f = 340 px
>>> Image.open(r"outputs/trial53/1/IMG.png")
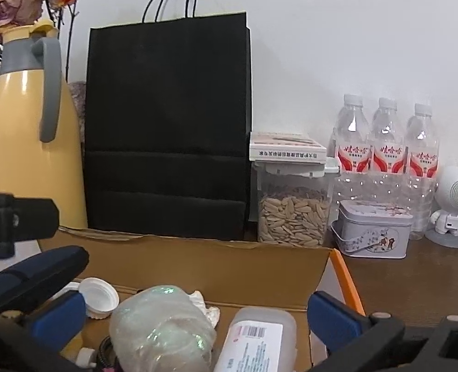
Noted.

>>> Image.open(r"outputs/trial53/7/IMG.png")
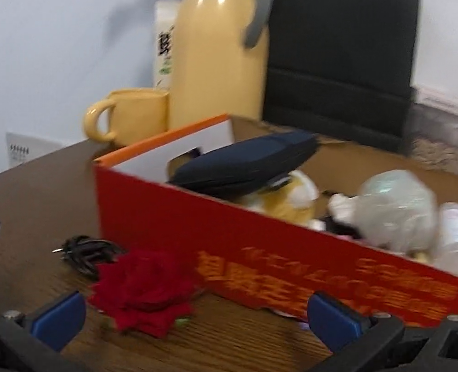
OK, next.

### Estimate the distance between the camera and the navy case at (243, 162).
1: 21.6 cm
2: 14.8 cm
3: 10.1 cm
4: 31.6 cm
1

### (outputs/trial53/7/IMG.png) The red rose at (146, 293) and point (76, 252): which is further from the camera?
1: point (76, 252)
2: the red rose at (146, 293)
1

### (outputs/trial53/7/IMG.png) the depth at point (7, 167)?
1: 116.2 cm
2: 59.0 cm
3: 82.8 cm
1

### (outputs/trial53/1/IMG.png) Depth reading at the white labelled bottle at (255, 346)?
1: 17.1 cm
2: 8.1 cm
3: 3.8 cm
1

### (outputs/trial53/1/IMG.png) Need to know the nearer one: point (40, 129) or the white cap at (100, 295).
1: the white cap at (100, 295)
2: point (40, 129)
1

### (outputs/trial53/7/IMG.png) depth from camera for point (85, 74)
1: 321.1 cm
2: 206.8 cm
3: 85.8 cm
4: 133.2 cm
3

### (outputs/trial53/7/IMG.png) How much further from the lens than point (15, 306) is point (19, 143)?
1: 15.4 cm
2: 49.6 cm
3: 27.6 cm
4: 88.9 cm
4

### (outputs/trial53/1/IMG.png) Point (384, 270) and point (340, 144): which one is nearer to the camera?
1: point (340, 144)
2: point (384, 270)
2

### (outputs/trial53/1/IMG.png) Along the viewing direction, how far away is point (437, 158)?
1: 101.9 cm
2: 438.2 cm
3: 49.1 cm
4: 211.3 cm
3

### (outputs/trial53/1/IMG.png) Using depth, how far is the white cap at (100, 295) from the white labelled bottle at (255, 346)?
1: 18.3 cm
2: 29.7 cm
1

